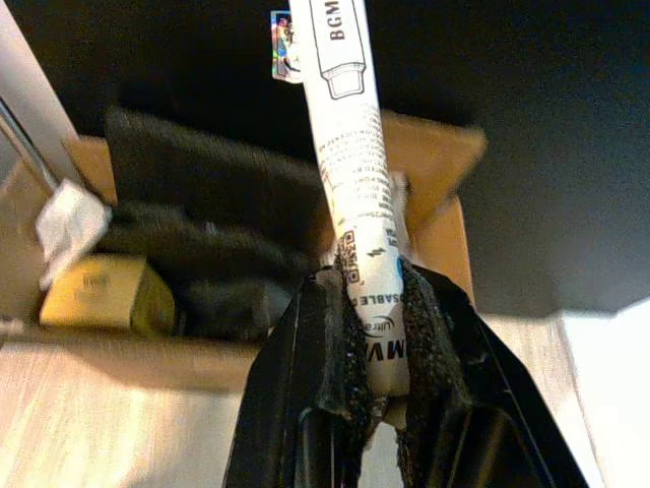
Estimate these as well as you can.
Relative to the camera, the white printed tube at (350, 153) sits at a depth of 10.3 cm.
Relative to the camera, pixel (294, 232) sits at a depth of 46.0 cm.
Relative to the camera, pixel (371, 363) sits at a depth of 8.4 cm.
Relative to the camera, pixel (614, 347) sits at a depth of 83.3 cm.
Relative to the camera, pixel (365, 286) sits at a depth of 8.9 cm.
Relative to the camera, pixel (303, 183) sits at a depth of 40.7 cm.
